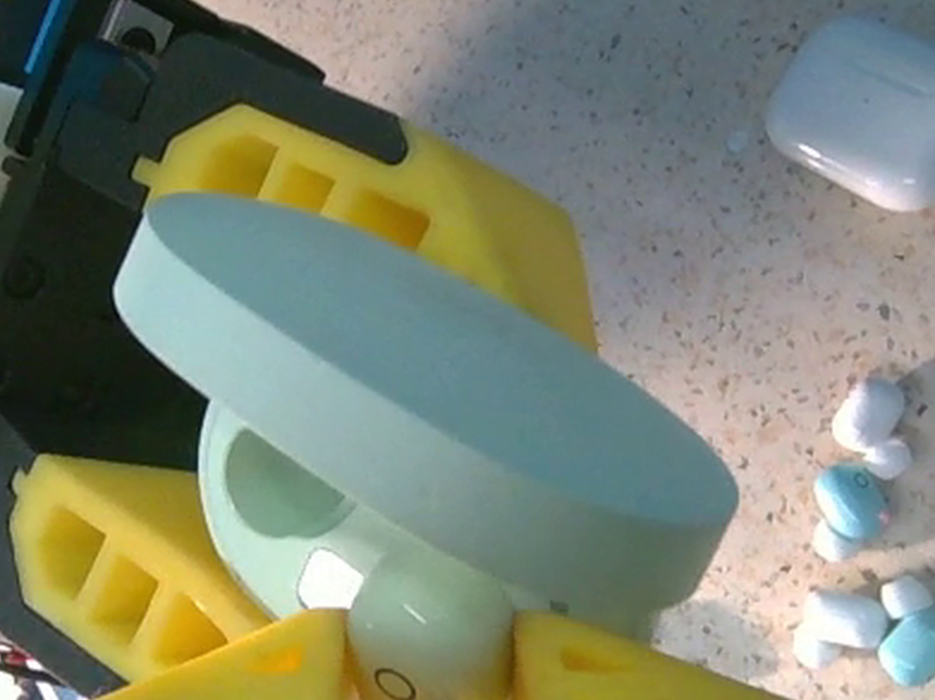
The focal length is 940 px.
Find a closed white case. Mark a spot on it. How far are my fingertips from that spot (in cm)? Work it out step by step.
Where the fingertips would meet: at (433, 660), depth ≈ 9.3 cm
Closed white case: at (885, 108), depth ≈ 25.6 cm
Forward = object depth - fingertip depth = 25.6 - 9.3 = 16.3 cm
Right of the fingertips ≈ 12.7 cm
Down from the fingertips ≈ -9.1 cm
Straight-line distance = √(forward² + right² + down²) = √(16.3² + 12.7² + (-9.1)²) = 22.6 cm
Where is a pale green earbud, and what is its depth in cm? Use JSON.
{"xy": [429, 651], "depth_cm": 8.0}
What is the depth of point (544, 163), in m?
0.352
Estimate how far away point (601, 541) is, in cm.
7.2
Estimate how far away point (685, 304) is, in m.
0.307
